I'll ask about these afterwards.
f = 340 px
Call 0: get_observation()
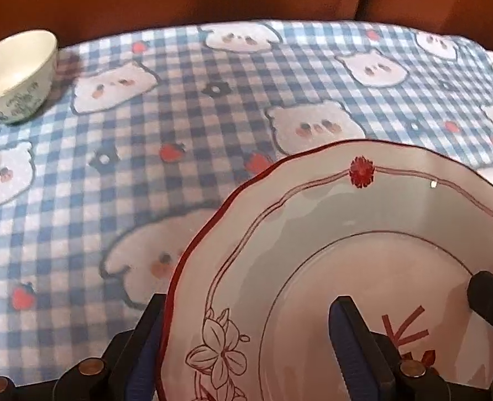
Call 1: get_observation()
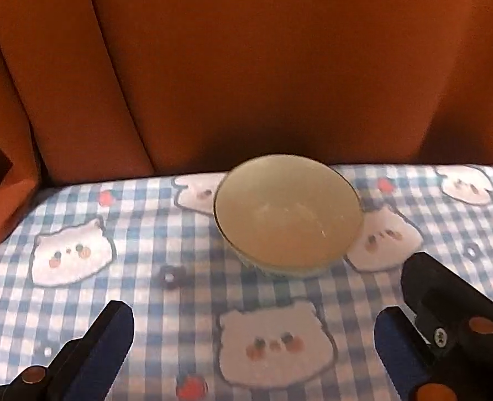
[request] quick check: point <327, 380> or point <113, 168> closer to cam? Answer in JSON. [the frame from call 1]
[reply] {"answer": "point <327, 380>"}
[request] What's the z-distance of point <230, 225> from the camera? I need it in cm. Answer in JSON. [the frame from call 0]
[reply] {"answer_cm": 11.9}
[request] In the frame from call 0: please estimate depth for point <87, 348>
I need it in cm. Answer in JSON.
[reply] {"answer_cm": 20.8}
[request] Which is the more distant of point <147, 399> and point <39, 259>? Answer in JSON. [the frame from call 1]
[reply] {"answer": "point <39, 259>"}
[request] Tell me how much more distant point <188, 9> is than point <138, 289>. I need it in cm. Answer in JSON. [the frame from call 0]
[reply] {"answer_cm": 17.2}
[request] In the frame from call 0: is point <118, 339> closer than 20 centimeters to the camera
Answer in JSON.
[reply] {"answer": true}
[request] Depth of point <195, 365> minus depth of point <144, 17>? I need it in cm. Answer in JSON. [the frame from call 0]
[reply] {"answer_cm": -30.4}
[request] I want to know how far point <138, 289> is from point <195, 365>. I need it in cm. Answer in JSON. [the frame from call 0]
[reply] {"answer_cm": 15.5}
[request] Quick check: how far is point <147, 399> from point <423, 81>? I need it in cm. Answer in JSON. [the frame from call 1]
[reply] {"answer_cm": 41.8}
